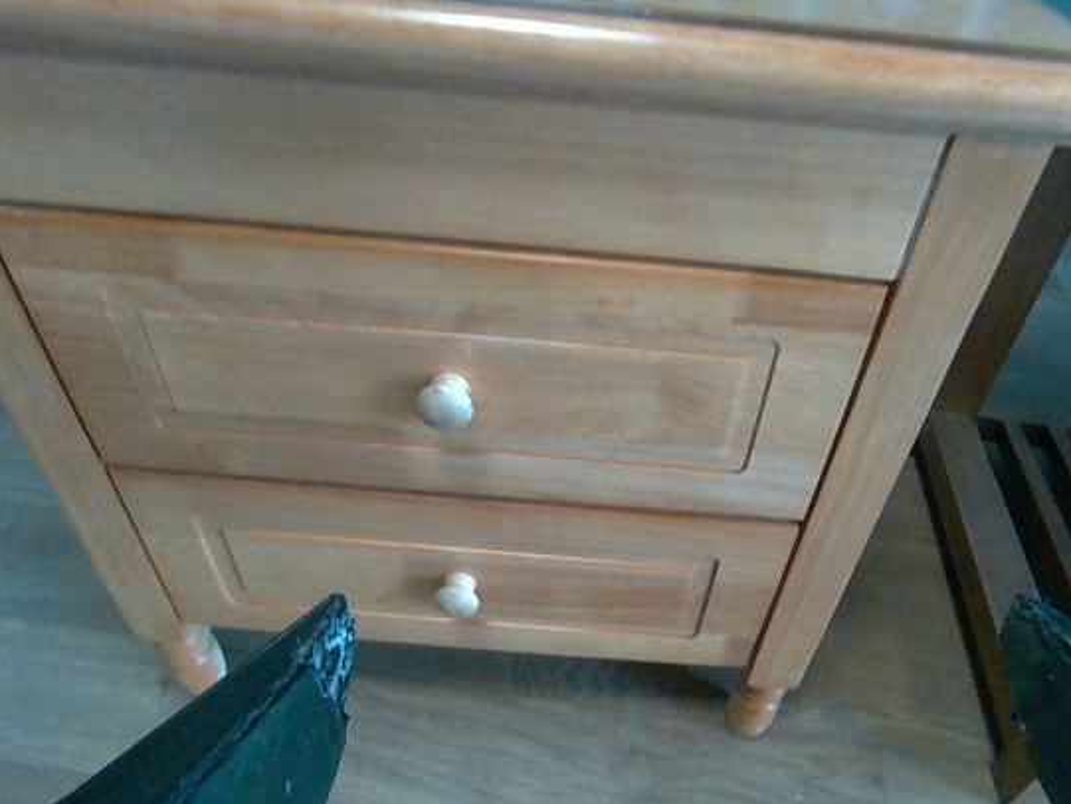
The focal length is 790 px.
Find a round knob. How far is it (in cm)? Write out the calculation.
Pixel: (446, 406)
Endpoints: (416, 402), (472, 402)
Size in pixels = 472 - 416 = 56 px
Actual size ≈ 2.4 cm
Distance from the camera = focal length · actual size / size in pixels = 790 · 2.4 / 56 = 33.9 cm
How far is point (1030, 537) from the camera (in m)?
0.723
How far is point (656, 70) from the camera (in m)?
0.251
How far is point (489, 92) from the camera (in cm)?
26.6
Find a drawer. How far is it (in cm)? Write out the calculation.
Pixel: (612, 585)
Endpoints: (147, 546), (770, 597)
Size in pixels = √((770 - 147)² + (597 - 546)²) = 625 px
Actual size ≈ 36.7 cm
Distance from the camera = focal length · actual size / size in pixels = 790 · 36.7 / 625 = 46.4 cm
